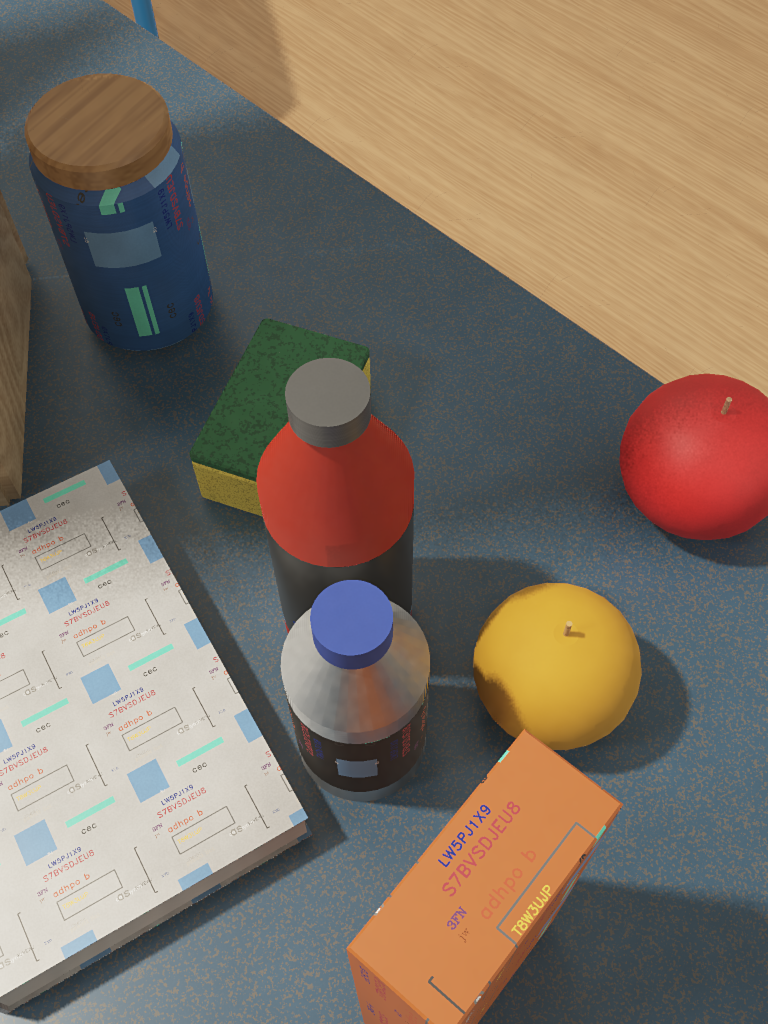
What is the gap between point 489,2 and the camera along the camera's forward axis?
2202 millimetres

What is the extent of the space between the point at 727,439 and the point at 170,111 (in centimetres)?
43.7

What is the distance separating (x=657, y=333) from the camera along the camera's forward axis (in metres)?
1.778

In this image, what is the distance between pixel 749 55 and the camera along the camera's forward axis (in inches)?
83.17

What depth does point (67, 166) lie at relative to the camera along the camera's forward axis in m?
0.520

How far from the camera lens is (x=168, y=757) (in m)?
0.487

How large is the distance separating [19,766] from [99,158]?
0.911 ft

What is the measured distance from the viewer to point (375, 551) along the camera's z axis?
1.442 feet

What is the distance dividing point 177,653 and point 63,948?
0.430 ft

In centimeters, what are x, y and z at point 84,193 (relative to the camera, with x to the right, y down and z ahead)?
(-14.2, -15.1, 53.3)

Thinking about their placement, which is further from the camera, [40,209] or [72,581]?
[40,209]

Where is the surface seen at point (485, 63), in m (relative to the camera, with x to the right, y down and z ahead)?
(0.191, -0.842, 2.110)

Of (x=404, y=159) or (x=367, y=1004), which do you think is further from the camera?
(x=404, y=159)

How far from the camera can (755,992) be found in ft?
1.515

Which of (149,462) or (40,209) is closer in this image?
(149,462)

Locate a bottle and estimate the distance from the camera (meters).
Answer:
(336, 492), 0.413 meters

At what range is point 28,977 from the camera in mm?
443

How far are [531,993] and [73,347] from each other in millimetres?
414
